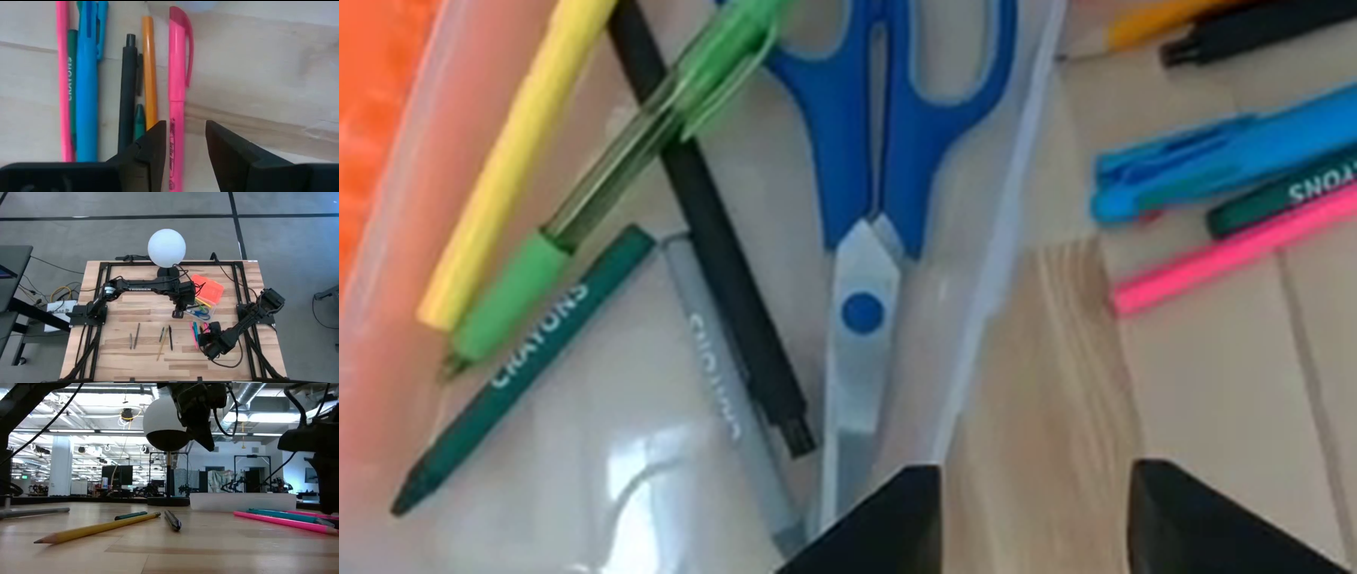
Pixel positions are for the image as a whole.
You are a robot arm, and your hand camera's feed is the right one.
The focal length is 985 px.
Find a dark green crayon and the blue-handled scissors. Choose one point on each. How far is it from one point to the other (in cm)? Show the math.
Dark green crayon: pixel (524, 362), depth: about 23.1 cm
Blue-handled scissors: pixel (870, 89), depth: about 24.2 cm
Gap in the image plane: about 10.5 cm
Depth gap = 24.2 - 23.1 = 1.1 cm
Total distance = sqrt(gap in the image plane^2 + depth gap^2) = sqrt(10.5^2 + 1.1^2) = 10.6 cm
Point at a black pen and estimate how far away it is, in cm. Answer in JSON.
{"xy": [718, 287], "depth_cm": 23.6}
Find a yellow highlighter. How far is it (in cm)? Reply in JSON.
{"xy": [556, 74], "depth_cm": 22.7}
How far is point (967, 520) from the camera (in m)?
0.243
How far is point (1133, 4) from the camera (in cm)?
25.6
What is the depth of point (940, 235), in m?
0.246
